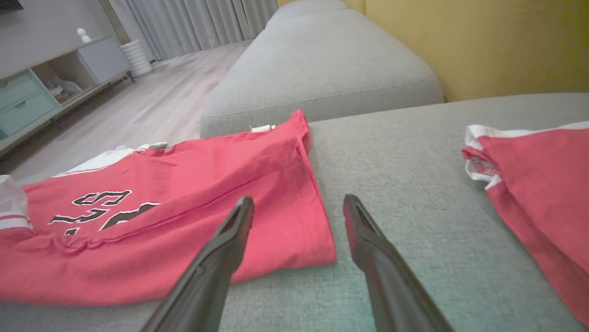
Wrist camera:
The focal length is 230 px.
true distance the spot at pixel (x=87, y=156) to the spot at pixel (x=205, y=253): 1.745m
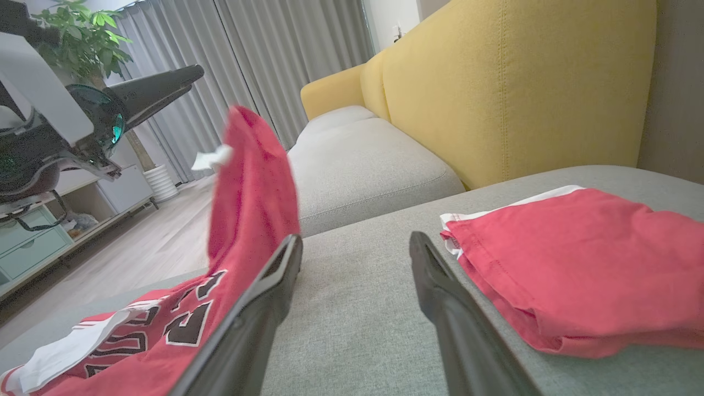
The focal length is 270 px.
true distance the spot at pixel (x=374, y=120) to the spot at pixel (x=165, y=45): 3.209m
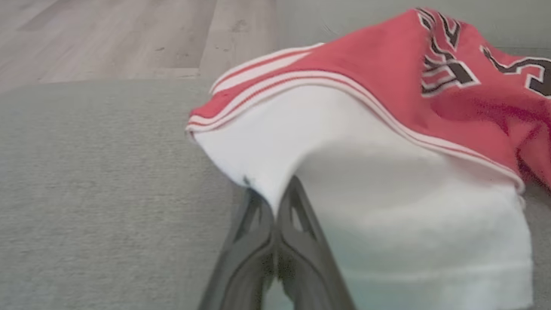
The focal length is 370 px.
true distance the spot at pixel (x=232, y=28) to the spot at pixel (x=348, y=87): 1.363m
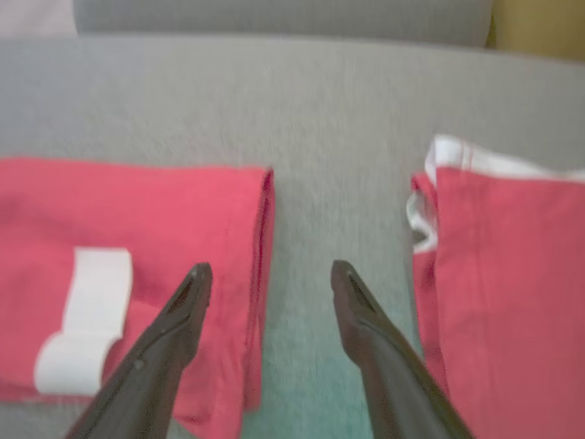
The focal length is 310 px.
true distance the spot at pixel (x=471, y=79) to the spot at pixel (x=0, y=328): 0.320m
